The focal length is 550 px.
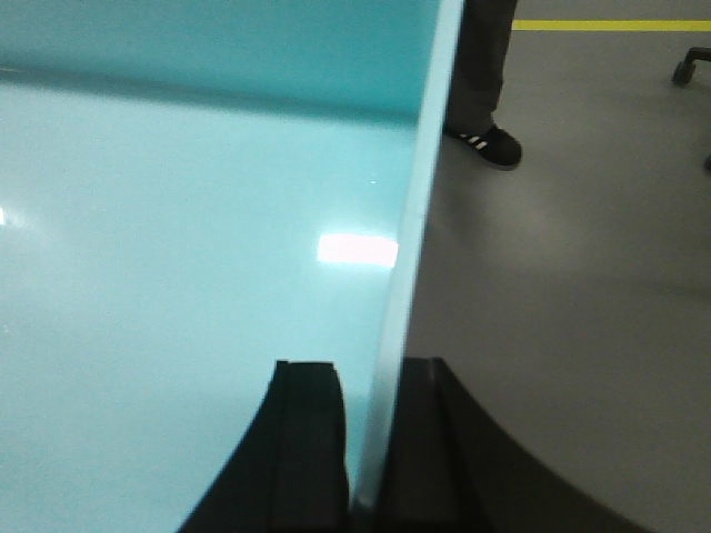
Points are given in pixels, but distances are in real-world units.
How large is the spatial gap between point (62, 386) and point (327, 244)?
11.8 centimetres

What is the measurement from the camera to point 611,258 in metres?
1.450

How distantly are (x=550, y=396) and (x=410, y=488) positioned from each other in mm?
1309

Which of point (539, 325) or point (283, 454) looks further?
point (539, 325)

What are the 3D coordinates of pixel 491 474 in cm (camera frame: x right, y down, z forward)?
(1.9, 3.1, 7.6)

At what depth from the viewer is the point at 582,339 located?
127.9 cm

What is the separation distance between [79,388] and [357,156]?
0.148 m

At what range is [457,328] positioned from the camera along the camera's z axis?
4.489 feet

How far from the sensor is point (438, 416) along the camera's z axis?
9.6cm

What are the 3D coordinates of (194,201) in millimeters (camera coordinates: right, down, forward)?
(-70, -20, 240)

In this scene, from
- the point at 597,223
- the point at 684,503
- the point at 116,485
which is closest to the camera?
the point at 116,485

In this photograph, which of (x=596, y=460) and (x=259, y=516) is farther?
(x=596, y=460)

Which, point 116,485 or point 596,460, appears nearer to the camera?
point 116,485

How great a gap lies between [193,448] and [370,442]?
0.411 ft

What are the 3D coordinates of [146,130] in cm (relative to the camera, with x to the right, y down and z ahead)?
(-9.3, -5.3, 24.7)

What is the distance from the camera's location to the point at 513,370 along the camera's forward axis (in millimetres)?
1290

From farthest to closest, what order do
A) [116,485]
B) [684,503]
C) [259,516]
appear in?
[684,503] > [116,485] > [259,516]

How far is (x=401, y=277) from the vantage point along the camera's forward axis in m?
0.124

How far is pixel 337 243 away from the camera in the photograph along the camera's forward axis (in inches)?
9.10

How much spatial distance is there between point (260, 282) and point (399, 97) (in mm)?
103

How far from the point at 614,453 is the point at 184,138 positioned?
1.240m

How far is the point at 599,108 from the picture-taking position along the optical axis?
5.783 ft

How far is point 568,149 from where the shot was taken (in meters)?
1.682
